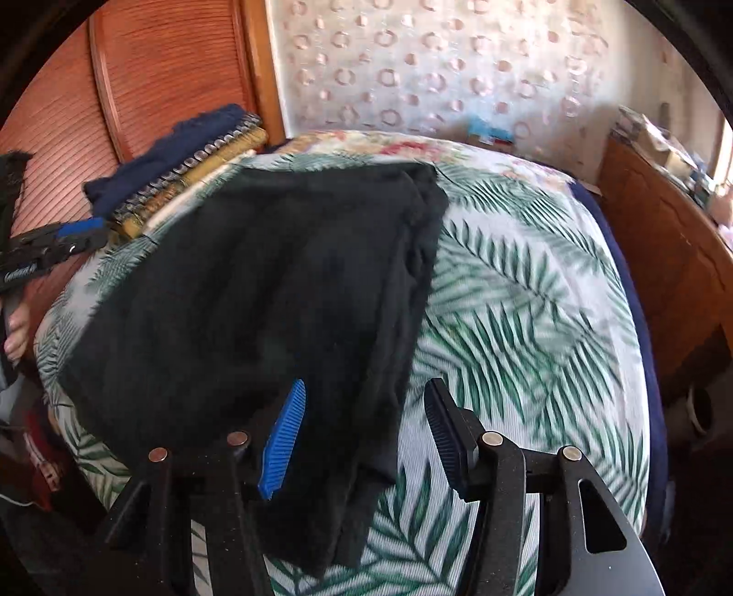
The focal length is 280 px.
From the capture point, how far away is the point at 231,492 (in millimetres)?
54

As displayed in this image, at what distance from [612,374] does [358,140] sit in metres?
1.367

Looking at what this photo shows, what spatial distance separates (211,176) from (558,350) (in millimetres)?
524

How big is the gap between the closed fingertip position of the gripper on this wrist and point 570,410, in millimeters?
149

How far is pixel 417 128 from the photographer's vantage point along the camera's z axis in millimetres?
1671

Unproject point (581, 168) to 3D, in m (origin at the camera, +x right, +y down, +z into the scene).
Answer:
(1.405, -0.956, 1.329)

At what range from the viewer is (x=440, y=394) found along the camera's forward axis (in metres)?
0.101

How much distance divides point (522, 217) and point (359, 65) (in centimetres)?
191.9

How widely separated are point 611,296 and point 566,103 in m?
1.780

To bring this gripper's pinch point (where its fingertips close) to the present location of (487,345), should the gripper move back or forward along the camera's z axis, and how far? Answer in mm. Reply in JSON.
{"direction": "forward", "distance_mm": 74}

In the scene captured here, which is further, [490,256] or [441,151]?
[441,151]

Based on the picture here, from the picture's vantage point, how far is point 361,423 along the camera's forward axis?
0.522ft

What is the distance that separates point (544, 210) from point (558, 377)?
0.271m

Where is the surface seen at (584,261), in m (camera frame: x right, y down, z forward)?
(0.253, -0.061, 0.265)

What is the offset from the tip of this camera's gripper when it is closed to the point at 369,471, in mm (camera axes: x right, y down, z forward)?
(0, 48, 11)

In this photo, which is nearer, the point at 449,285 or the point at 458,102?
the point at 449,285

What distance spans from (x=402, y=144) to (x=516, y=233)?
1.085 metres

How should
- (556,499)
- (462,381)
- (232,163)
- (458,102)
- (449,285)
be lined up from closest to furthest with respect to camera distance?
1. (556,499)
2. (462,381)
3. (449,285)
4. (232,163)
5. (458,102)

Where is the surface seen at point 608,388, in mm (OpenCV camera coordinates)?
(191, 59, 165)

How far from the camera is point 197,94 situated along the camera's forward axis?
2.386 feet

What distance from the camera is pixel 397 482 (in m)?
0.142

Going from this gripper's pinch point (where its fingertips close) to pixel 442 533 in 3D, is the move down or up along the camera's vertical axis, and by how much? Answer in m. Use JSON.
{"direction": "down", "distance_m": 0.081}

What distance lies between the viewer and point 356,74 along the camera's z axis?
1486 millimetres

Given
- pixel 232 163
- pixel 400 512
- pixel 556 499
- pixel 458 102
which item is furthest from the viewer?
pixel 458 102

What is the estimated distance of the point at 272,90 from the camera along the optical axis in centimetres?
165.9

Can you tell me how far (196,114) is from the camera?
0.777 metres
